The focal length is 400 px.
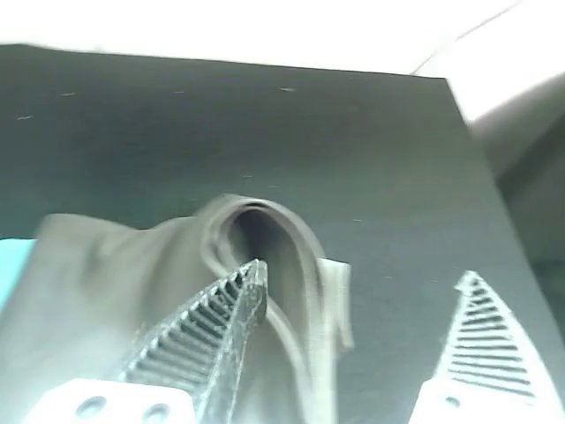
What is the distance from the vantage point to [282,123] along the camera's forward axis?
0.339m

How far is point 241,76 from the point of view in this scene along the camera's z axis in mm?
347

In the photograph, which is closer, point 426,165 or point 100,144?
point 100,144

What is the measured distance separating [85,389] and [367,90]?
1.229 ft

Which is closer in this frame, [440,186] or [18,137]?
[18,137]

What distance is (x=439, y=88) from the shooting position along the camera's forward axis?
0.419 metres

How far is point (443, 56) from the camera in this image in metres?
0.430

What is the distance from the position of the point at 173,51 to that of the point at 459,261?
11.63 inches

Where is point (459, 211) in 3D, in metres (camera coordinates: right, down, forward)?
(0.161, 0.004, 0.357)

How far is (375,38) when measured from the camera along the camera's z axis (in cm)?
39.6

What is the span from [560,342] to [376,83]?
0.913 feet

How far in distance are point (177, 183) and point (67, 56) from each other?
132 mm

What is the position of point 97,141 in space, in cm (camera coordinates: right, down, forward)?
(-12.7, -4.6, 28.3)

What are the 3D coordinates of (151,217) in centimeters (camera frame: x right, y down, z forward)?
(-8.6, 0.7, 27.2)

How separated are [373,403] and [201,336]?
234 millimetres

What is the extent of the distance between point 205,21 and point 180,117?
96 millimetres

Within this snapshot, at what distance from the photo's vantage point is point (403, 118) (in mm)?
385

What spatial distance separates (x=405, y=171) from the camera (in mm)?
358

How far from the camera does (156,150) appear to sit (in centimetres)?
29.4

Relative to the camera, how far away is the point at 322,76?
1.235ft
